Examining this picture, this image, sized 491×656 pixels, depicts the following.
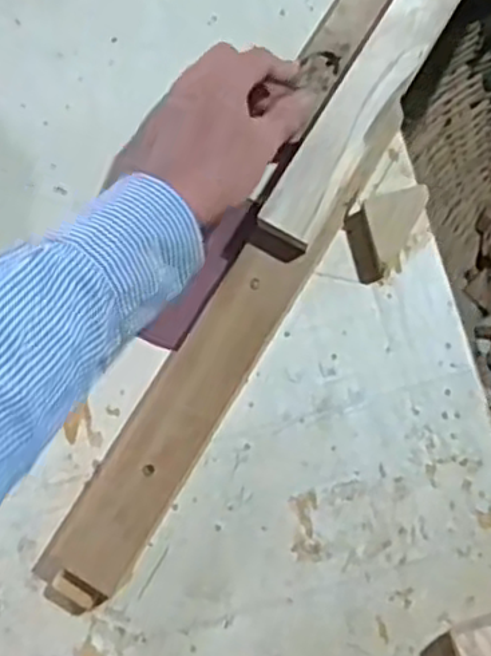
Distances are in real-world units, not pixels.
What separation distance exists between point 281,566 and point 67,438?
6.32 inches

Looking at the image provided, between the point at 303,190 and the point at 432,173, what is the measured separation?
2.651 ft

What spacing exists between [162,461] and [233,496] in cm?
5.2

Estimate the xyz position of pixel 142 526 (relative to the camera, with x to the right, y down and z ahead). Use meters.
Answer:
(-0.063, 0.121, 0.541)

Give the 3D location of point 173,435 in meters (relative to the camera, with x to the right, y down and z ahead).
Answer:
(-0.045, 0.067, 0.549)

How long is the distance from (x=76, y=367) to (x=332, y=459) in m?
0.19

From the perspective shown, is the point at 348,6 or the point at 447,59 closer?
the point at 348,6

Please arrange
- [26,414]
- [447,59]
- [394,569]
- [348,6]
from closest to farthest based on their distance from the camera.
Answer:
[26,414] → [394,569] → [348,6] → [447,59]

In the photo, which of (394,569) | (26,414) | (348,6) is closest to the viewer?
(26,414)

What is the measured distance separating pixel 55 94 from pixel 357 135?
22.8 cm

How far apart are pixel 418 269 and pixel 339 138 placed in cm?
10.6

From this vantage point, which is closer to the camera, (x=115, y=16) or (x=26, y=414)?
(x=26, y=414)

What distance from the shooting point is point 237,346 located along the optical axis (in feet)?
1.84

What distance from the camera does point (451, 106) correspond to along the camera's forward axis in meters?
1.20

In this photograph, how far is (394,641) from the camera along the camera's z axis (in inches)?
21.07

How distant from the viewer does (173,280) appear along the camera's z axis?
19.60 inches

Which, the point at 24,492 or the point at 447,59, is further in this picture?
the point at 447,59

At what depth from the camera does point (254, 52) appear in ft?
1.84

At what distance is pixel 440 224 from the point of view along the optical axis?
139.6cm

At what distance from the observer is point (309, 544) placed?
549 mm

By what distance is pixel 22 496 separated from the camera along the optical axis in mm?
568

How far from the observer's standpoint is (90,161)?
1.998ft

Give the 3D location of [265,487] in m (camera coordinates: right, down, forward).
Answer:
(0.013, 0.102, 0.557)
